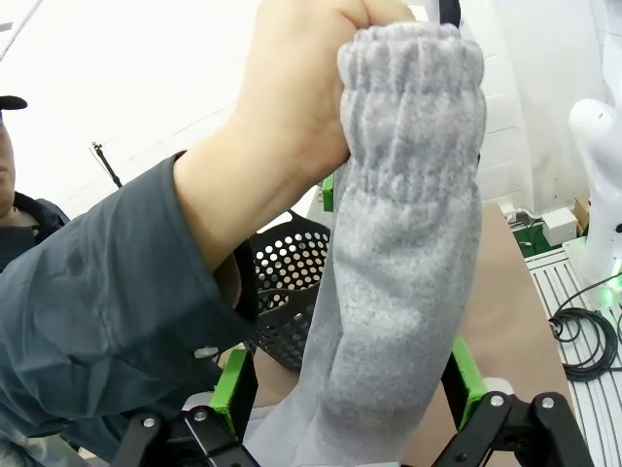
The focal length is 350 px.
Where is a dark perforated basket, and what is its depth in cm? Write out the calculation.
Position in the image: (290, 250)
Edge pixels: (264, 349), (296, 214)
Size in the image = sqrt((296 - 264)^2 + (349 - 214)^2) = 139 px
True size ≈ 26.2 cm
Distance = focal length * true size / size in the image = 350 * 26.2 / 139 = 66.0 cm
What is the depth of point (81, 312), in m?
0.14
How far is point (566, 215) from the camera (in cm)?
127.9
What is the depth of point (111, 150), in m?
1.94
